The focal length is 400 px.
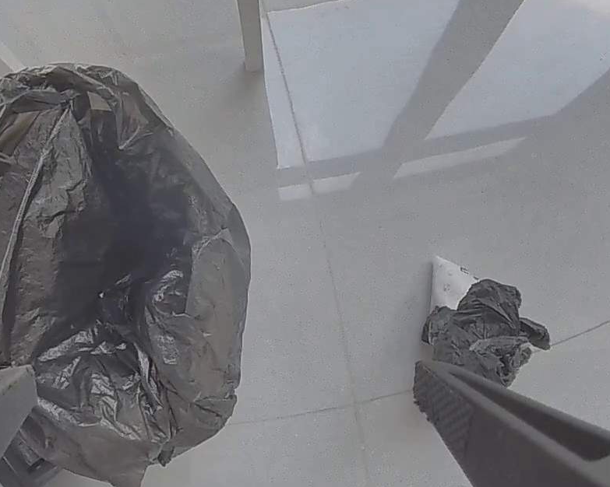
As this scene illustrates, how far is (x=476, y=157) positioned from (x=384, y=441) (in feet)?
1.23

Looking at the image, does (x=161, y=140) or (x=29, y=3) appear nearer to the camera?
(x=161, y=140)

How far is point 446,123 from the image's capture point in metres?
0.54

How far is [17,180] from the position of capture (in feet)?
0.74

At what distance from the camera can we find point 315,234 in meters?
0.51

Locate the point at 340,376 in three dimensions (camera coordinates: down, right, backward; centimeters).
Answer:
(15.7, 4.5, -48.0)

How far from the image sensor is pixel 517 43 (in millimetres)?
571

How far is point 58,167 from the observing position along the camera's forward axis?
0.24 metres

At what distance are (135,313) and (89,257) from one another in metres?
0.06

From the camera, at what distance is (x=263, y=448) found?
0.46 meters

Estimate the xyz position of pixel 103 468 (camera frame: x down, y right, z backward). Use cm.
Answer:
(15.2, -12.2, -22.8)

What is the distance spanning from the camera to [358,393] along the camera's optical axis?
1.571ft

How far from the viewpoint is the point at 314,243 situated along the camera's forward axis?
1.651 feet

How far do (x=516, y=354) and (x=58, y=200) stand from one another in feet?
1.34

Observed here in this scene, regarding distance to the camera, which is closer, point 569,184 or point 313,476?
point 313,476

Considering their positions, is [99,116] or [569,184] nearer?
[99,116]

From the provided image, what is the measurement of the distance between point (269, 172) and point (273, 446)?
0.34 metres

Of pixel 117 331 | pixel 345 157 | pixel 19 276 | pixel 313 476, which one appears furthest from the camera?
pixel 345 157

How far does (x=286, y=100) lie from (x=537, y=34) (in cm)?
43.8

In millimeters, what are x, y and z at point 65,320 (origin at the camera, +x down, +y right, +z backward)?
(62, -170, -262)

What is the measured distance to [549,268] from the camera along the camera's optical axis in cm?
51.6

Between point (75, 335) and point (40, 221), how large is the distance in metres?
0.09

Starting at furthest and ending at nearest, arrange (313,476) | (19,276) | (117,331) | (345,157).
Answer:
(345,157) → (313,476) → (117,331) → (19,276)
